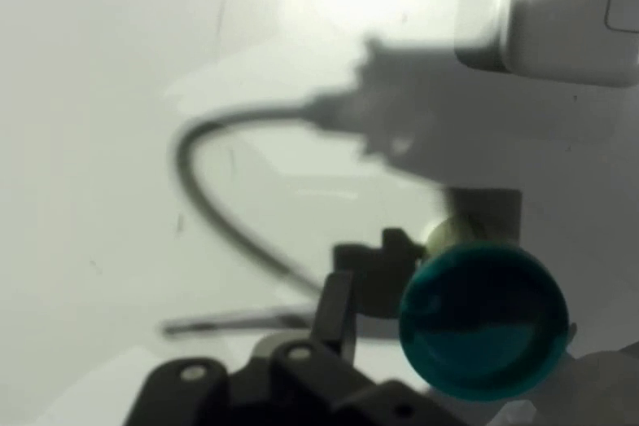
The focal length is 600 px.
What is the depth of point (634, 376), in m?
0.222
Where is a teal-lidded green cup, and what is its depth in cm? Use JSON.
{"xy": [483, 311], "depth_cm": 17.8}
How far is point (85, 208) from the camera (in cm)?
23.5
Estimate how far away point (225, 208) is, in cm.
23.1
